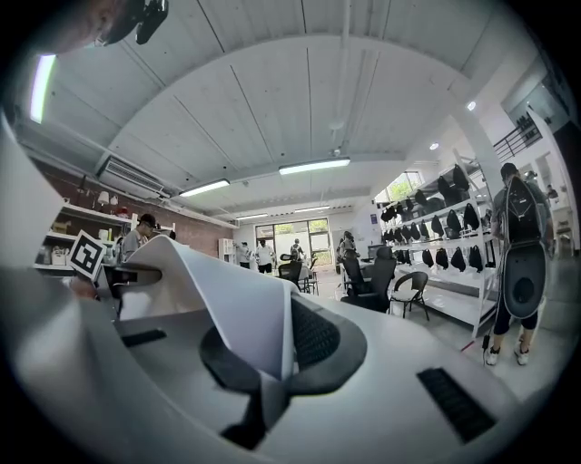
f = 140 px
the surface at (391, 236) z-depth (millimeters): 2299
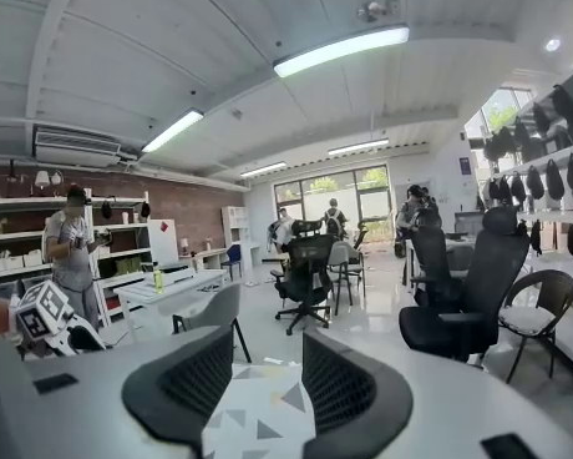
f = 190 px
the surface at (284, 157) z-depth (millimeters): 4417
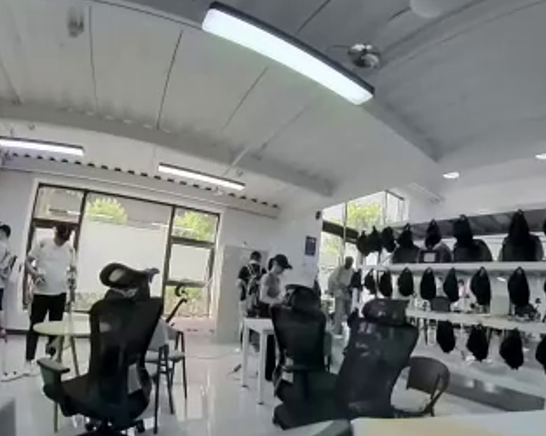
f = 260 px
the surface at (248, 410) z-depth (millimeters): 1924
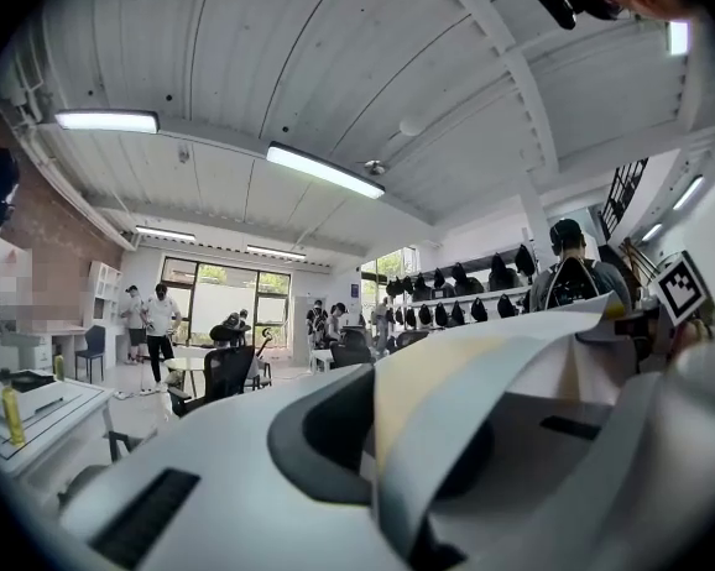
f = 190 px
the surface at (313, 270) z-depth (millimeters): 4566
